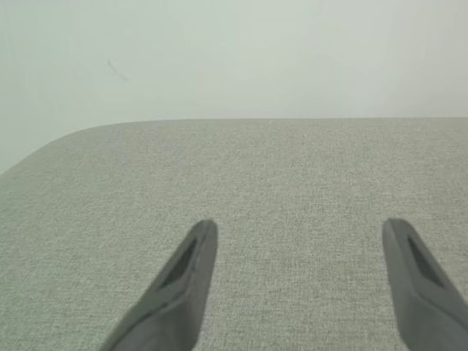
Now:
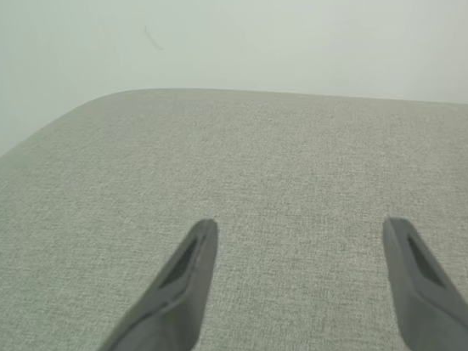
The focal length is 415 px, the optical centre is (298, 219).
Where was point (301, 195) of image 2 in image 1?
[271, 235]
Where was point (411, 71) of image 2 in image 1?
[382, 86]
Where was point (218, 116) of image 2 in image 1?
[184, 150]
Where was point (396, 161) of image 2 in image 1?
[369, 189]
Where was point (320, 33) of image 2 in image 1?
[287, 54]
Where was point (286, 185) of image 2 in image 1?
[255, 225]
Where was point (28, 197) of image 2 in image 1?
out of view
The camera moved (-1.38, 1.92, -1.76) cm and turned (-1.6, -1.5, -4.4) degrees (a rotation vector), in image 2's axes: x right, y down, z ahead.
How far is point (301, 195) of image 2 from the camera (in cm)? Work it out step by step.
In image 1: (271, 235)
Lens distortion: small
With the camera's turn undone = (271, 235) rotated by (1.6, 1.5, 4.4) degrees = (281, 222)
Disparity in y = 222 − 195 = 27 px
Pixels from centre = 222 − 219 = 3 px
Depth = (focal length × move down − pixels from centre × move ahead) / disparity = (415 × 1.92 − 3 × (-1.76)) / 27 = (796.8 − (-5.28)) / 27 = 802.08 / 27 = 29.7 cm
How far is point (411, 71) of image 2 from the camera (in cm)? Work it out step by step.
In image 1: (382, 86)
Lens distortion: small
With the camera's turn undone = (382, 86) rotated by (1.6, 1.5, 4.4) degrees = (405, 80)
Disparity in y = 80 − 71 = 9 px, too small to triangulate
Estimated depth ≈ 63.2 cm
